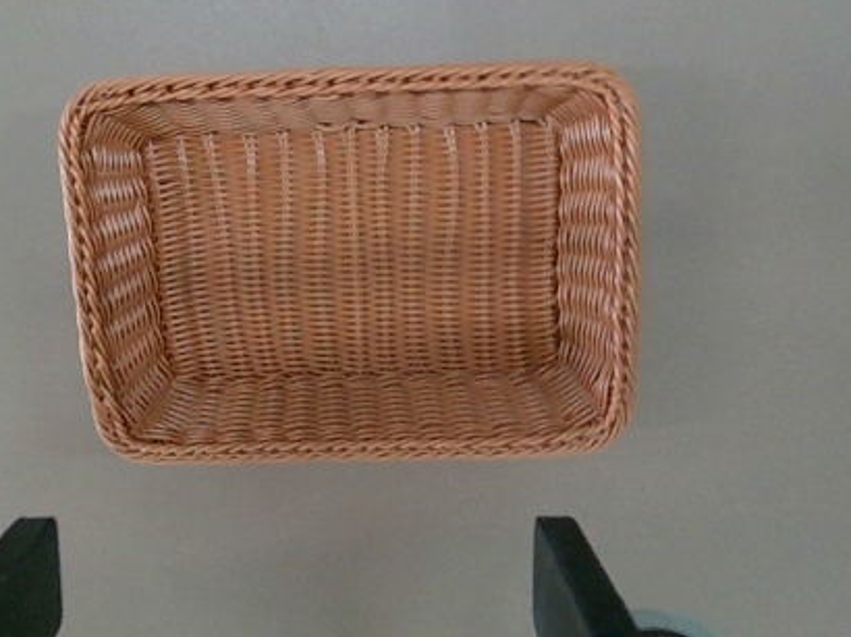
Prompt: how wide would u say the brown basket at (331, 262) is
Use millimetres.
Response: about 239 mm

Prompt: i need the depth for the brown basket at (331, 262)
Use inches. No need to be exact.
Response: about 21 in

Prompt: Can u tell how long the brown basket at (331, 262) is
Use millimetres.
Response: about 339 mm

